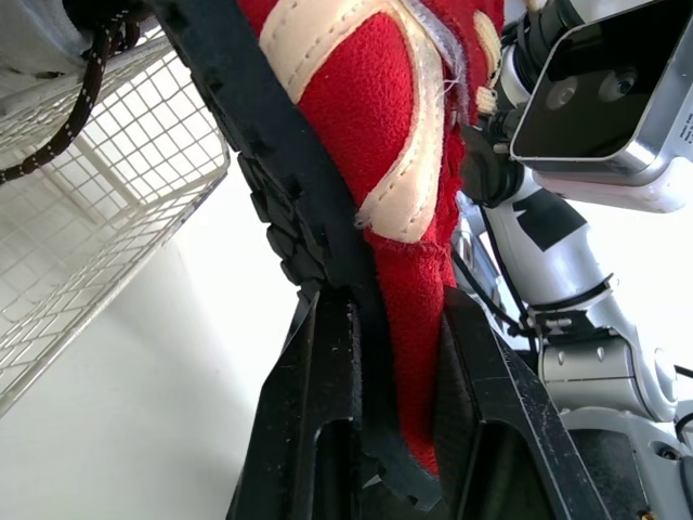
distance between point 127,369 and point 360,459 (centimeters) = 25.5
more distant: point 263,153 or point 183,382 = point 183,382
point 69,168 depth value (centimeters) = 25.8
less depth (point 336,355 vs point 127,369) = point 336,355
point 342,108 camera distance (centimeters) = 7.0
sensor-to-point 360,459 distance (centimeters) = 6.1
